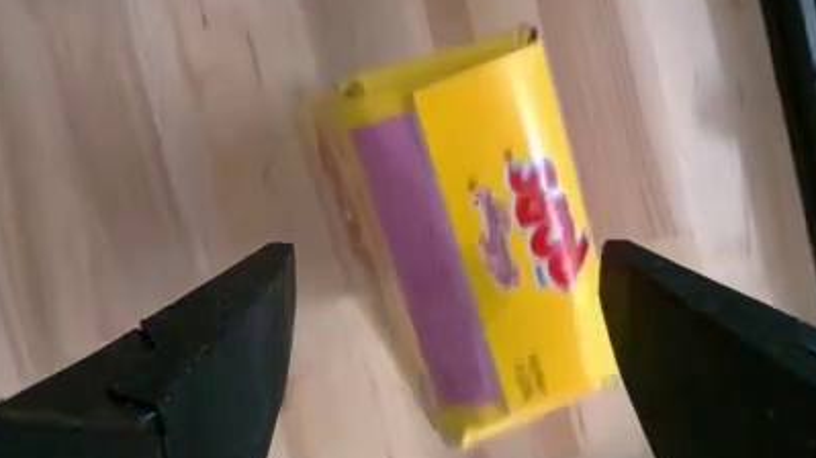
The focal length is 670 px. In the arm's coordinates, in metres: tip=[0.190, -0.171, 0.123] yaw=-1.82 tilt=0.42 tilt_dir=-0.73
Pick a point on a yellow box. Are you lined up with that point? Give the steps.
Yellow box: at (483, 256)
Where the gripper would land: (444, 258)
Offset right in the picture ≈ 0.007 m
Offset up in the picture ≈ 0.001 m
Picture right, in the arm's axes = (cos(yaw), sin(yaw)) = (cos(-1.82), sin(-1.82)) = (-0.247, -0.969)
Picture up, in the arm's axes = (-sin(yaw), cos(yaw)) = (0.969, -0.247)
Move = offset right × picture right + offset up × picture up = 0.007 × (-0.247, -0.969) + 0.001 × (0.969, -0.247) = (-0.001, -0.007) m
New position = tip + move = (0.190, -0.171) + (-0.001, -0.007) = (0.189, -0.178) m
Distance to move = √((-0.001)² + (-0.007)²) = 0.007 m
Lined up (within 0.02 m)? 0.007 < 0.02, so yes
